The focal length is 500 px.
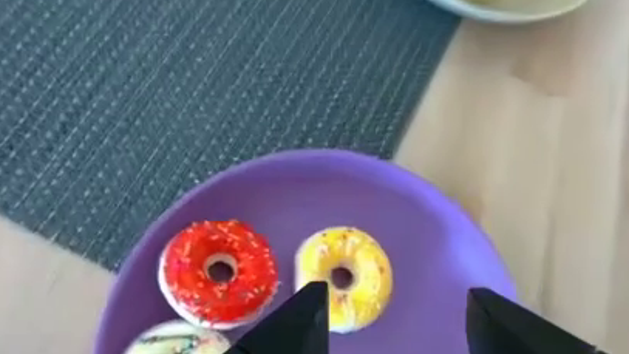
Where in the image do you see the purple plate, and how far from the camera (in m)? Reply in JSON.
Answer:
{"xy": [433, 238], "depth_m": 0.263}

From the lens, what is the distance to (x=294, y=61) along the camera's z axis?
0.989ft

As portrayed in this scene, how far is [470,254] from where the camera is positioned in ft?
0.84

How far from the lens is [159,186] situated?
0.26m

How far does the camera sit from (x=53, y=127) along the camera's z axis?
0.26m

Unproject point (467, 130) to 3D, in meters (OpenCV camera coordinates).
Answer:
(0.099, -0.030, 0.319)

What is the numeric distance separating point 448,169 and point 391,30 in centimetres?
9.8

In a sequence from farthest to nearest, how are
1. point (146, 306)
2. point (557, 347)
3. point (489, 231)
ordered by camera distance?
point (489, 231)
point (146, 306)
point (557, 347)

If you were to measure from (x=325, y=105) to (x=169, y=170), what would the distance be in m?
0.10

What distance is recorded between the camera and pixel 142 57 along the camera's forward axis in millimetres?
278

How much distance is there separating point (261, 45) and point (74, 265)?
0.506 ft

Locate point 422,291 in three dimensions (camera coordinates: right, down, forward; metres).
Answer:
(0.058, 0.061, 0.260)

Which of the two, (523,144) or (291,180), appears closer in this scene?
(291,180)

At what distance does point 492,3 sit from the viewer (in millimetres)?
336

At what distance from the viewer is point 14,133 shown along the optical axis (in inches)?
9.86

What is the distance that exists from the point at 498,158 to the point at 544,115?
0.187ft

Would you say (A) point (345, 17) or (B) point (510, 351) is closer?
(B) point (510, 351)

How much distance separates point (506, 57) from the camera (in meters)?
0.35
